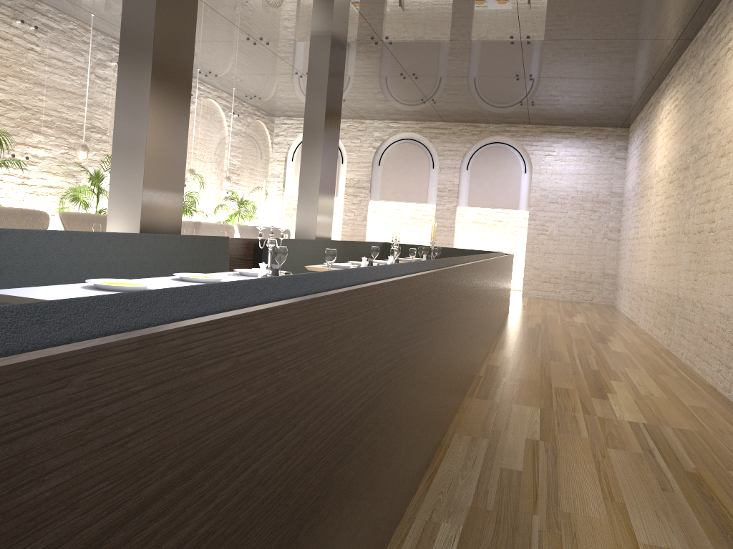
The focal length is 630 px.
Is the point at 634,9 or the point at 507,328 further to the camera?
the point at 507,328

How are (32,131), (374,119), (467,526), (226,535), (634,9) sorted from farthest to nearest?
(374,119), (32,131), (634,9), (467,526), (226,535)

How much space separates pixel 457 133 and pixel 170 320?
14.2 meters

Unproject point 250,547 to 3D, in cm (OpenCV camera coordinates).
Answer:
(-20, 53, 112)

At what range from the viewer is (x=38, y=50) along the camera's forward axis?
331 inches

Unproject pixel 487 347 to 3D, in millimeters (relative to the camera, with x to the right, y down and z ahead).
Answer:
(1231, 1014, 6434)

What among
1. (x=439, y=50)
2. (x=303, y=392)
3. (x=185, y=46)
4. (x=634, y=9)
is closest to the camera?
(x=303, y=392)

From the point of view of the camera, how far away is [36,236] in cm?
345

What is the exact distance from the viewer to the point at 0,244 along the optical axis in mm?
3214

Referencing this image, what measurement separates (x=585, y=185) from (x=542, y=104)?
274 centimetres

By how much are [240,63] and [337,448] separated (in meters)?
10.2

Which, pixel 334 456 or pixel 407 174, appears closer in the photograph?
pixel 334 456

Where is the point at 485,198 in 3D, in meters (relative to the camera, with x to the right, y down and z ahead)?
(2.75, -1.14, 14.62)

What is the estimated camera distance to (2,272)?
323 centimetres

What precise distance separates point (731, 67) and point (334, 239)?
12.0 m

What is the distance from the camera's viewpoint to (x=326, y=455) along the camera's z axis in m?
1.50

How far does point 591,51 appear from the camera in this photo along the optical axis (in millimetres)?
8693

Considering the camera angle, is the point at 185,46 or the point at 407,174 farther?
the point at 407,174

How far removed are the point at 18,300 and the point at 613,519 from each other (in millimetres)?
2631

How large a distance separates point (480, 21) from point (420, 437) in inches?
250

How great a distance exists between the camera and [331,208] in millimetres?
9529

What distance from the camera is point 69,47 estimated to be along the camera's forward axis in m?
8.94

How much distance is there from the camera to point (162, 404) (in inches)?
31.9
